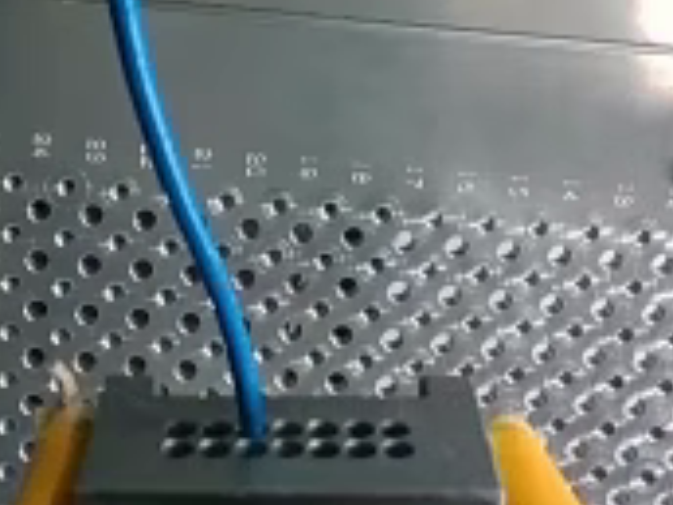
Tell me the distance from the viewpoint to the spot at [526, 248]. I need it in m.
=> roughly 0.456 m
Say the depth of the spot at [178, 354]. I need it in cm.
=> roughly 45.9 cm
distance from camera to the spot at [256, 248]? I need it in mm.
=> roughly 449 mm
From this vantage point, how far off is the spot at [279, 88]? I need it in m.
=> roughly 0.433 m
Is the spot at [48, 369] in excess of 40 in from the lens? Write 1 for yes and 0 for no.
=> 0
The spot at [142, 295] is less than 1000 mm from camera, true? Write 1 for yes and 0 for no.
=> 1
